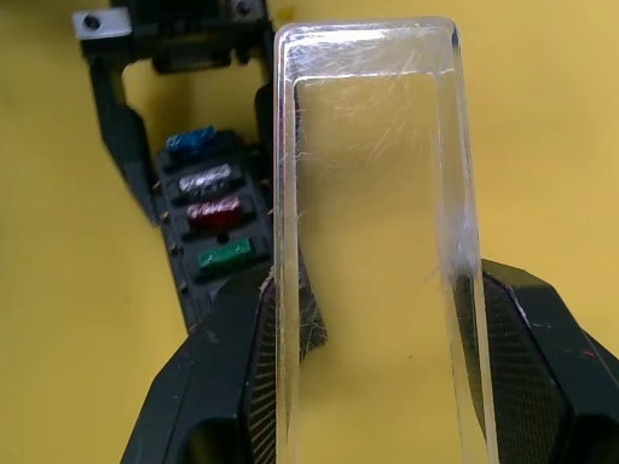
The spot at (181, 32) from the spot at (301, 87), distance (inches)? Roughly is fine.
I'd say 4 in.
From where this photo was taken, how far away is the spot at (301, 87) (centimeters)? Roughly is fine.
The camera is 10 cm from the spot at (301, 87).
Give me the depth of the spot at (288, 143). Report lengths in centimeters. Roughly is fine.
Close to 10 cm.
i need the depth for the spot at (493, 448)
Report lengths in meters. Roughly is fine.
Looks like 0.08 m.
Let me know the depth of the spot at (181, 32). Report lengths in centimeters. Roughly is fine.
Estimated at 18 cm.
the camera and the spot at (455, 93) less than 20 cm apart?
Yes
